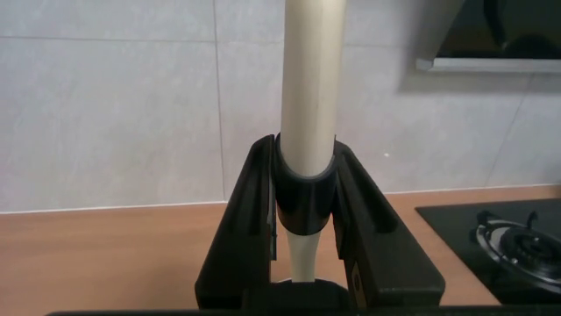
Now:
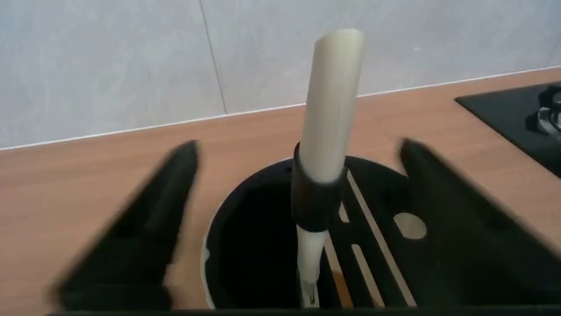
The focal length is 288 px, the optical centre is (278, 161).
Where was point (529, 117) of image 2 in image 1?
[471, 230]
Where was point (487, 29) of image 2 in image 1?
[438, 155]
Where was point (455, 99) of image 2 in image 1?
[415, 208]
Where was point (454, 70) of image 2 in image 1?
[414, 182]
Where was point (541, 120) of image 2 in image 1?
[478, 236]
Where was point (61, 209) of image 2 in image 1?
[71, 286]
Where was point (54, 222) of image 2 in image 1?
[63, 300]
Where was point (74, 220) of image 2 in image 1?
[82, 299]
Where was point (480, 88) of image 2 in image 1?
[435, 199]
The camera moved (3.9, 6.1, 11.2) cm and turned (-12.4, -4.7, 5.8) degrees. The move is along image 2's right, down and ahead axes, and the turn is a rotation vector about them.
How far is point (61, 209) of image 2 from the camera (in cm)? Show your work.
In image 1: (71, 286)
Lens distortion: small
With the camera's turn undone = (71, 286) rotated by (12.4, 4.7, -5.8) degrees = (126, 230)
Shift in x = 126 − 61 = 65 px
Pixels from centre = 126 − 278 = -152 px
Depth = (focal length × move right − pixels from centre × move ahead) ÷ shift = (288 × 3.9 − (-152) × 11.2) ÷ 65 = (1123.2 − (-1702.4)) ÷ 65 = 2825.6 ÷ 65 = 43.5 cm
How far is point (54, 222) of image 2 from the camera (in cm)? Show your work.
In image 1: (63, 300)
Lens distortion: small
With the camera's turn undone = (63, 300) rotated by (12.4, 4.7, -5.8) degrees = (123, 241)
Shift in x = 123 − 54 = 69 px
Pixels from centre = 123 − 278 = -155 px
Depth = (focal length × move right − pixels from centre × move ahead) ÷ shift = (288 × 3.9 − (-155) × 11.2) ÷ 69 = (1123.2 − (-1736)) ÷ 69 = 2859.2 ÷ 69 = 41.4 cm
